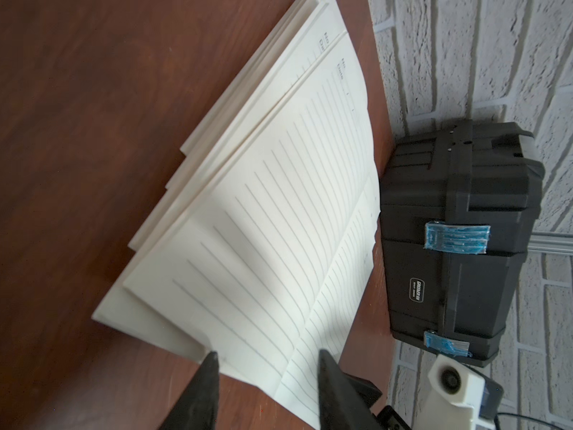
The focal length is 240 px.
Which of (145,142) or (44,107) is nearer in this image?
(44,107)

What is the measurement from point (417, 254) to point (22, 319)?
1.449 feet

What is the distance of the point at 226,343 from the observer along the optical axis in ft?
0.387

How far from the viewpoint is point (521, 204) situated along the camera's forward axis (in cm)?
30.0

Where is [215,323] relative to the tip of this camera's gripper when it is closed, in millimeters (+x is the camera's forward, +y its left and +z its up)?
(18, 28, 5)

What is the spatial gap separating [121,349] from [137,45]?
0.111m

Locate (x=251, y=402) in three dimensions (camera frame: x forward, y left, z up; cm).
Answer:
(15.8, 2.4, -11.9)

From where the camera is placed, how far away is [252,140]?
0.403ft

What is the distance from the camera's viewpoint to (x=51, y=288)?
7.1cm

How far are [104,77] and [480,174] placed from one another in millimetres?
384

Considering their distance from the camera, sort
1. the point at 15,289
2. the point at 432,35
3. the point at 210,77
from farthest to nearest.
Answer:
the point at 432,35 → the point at 210,77 → the point at 15,289

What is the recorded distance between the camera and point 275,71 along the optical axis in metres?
0.138

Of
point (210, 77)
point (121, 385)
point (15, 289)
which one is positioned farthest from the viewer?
point (210, 77)

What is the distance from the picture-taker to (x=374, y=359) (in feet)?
1.498

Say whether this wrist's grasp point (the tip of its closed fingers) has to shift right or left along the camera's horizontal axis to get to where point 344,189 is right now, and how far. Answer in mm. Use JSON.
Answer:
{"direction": "right", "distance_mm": 57}

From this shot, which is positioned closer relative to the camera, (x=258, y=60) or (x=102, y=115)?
(x=102, y=115)

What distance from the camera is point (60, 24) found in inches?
2.79

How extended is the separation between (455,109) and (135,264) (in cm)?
51.7

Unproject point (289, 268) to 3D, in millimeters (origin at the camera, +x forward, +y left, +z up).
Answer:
(153, -1, -32)

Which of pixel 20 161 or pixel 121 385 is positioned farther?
pixel 121 385

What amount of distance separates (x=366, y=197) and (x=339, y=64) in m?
0.157

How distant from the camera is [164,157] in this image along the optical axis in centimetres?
10.0

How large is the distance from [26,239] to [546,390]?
836 mm

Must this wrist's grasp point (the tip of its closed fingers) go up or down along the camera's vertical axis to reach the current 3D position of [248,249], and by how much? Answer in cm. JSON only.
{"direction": "up", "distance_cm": 3.6}

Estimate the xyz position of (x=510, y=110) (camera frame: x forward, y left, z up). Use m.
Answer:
(0.411, -0.351, 0.155)

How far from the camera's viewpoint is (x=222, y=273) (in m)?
0.112

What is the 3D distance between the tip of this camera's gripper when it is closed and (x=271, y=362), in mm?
68
